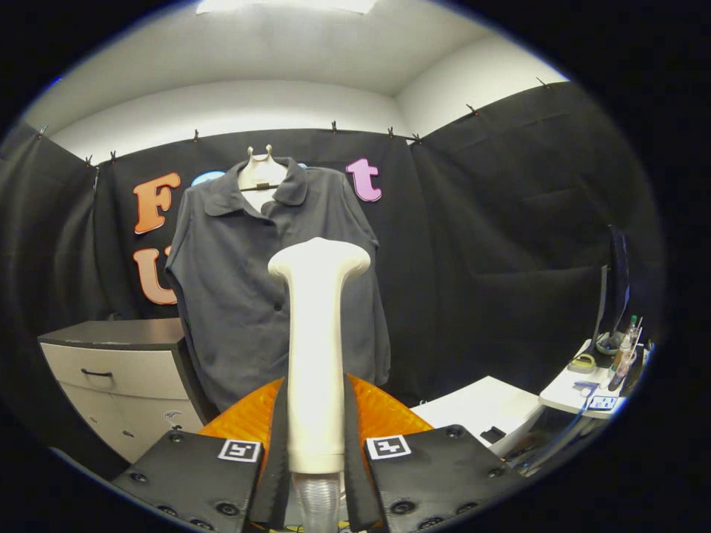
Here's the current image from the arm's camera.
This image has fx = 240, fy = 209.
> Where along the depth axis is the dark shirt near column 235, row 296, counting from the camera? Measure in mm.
The camera is 429 millimeters from the dark shirt near column 235, row 296.
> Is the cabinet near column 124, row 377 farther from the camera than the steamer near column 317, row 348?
Yes
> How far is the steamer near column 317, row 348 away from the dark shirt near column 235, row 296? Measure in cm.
About 37.2 centimeters, straight-line.
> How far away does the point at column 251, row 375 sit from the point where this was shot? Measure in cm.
It's about 40.9 centimeters away.
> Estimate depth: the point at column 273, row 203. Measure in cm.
It's about 47.3 centimeters away.
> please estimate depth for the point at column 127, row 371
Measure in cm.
The depth is 30.1 centimeters.
